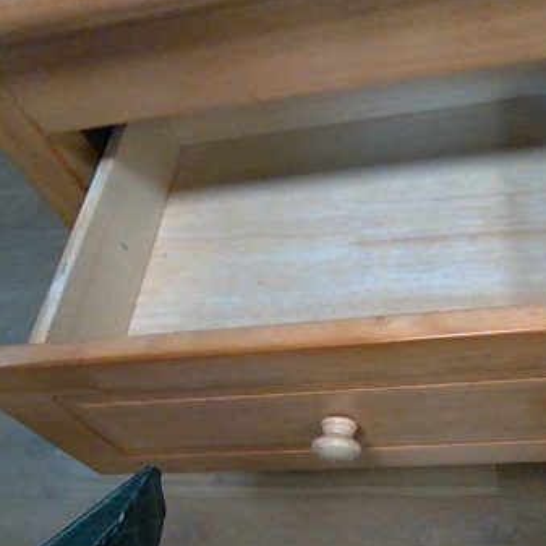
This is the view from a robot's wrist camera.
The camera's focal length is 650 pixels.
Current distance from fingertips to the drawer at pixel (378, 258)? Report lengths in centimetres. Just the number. 34.2
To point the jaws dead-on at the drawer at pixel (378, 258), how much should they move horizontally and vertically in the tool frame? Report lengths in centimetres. 0.2 right, 10.1 down
